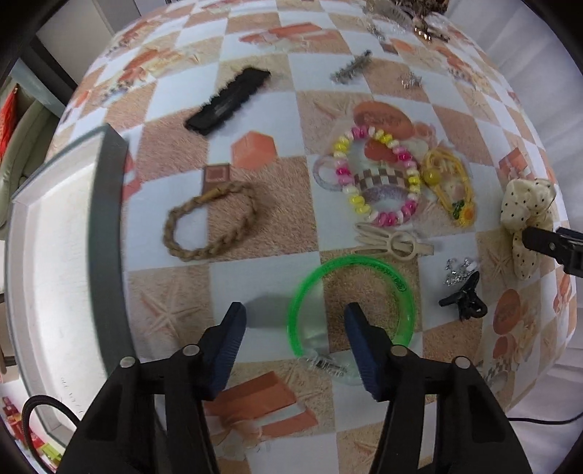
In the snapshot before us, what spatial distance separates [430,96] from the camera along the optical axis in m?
0.15

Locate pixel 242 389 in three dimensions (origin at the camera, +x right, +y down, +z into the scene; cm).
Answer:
(-3.2, 8.8, 11.9)

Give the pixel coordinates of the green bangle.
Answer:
(293, 319)

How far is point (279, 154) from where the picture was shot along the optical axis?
0.14 meters

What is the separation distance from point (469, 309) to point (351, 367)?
9.1 centimetres

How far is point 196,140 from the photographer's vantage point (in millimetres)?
139

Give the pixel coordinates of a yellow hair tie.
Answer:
(452, 186)

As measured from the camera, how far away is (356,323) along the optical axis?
96 mm

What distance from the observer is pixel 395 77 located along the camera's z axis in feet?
0.51

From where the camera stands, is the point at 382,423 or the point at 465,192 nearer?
the point at 382,423

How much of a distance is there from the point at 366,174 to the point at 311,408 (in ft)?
0.52

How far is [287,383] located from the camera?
0.396 ft

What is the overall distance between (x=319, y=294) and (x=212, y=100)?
162 millimetres

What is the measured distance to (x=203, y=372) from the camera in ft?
0.22

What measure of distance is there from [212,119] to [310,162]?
7.9cm

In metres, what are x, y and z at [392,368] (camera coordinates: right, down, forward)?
(0.036, 0.043, 0.068)

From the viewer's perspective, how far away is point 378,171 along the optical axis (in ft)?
0.46
